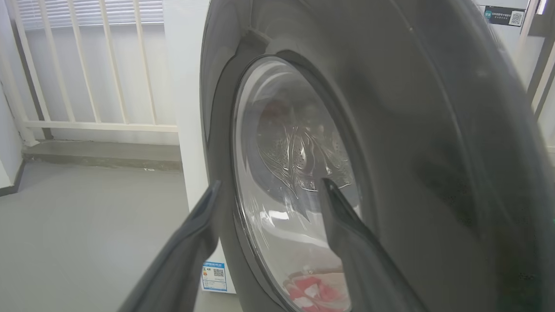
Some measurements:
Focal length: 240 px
Q1. Is distance camera to the surface at [73, 280] smaller than 1700 mm?
A1. yes

Q2. camera to the surface at [35, 220] distance pls
(Unit: millimeters) Digits only.
A2. 936

Q3. Which one is less deep in the scene, the surface at [87, 232] or the surface at [501, 12]?
A3. surface at [501, 12]

